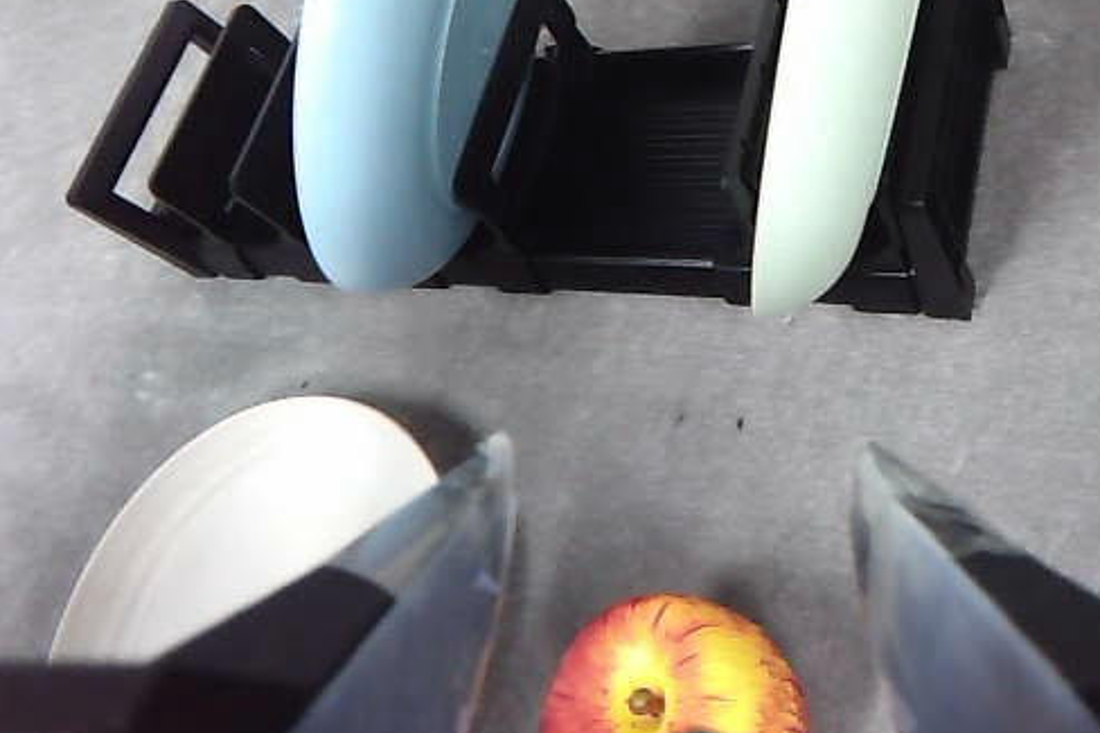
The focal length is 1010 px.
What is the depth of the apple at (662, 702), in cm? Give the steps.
Actual size ≈ 7.4 cm
Opposite edges: (541, 718), (800, 685)
Size in pixels = √((800 - 541)² + (718 - 685)²) = 261 px
Depth = focal length × actual size / size in pixels = 1010 × 7.4 / 261 = 28.6 cm
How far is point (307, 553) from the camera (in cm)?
42.0
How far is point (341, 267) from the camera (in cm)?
33.7
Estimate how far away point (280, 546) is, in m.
0.429
